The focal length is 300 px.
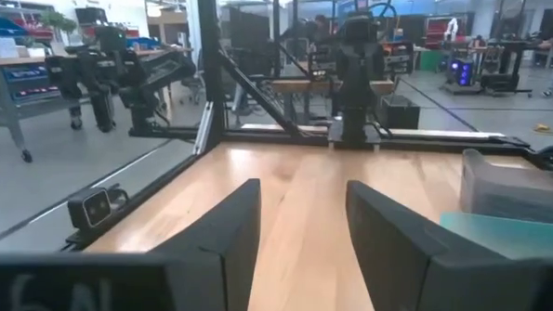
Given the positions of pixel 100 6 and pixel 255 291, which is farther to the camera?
pixel 100 6

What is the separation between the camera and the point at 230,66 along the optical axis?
2.470ft

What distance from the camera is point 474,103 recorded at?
429.9 centimetres

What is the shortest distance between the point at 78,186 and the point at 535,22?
6265 mm

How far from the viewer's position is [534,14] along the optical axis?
14.499 feet

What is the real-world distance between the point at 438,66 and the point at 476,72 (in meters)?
0.571

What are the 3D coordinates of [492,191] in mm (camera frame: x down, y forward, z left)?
(45, 374, -268)

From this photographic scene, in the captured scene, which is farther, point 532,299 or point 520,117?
point 520,117

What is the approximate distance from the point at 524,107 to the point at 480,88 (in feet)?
2.878

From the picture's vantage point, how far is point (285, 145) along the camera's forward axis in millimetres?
790

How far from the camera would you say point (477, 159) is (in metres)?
0.460

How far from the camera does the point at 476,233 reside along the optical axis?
331mm

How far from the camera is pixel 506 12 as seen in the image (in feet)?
14.686

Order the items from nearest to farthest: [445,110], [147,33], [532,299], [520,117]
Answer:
[532,299]
[520,117]
[445,110]
[147,33]

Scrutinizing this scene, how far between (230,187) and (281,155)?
7.50 inches

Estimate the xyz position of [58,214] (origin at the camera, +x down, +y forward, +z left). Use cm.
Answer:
(41.9, 210.4, 153.7)

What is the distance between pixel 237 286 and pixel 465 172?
48.6cm

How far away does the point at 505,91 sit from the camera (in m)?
4.691

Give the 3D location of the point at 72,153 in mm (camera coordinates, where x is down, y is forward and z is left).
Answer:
(-20, 3239, 2209)

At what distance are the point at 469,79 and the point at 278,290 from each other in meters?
5.592

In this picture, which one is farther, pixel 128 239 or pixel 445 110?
pixel 445 110

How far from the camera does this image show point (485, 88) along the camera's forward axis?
4716mm

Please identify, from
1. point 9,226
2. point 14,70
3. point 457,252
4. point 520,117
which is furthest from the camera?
point 520,117
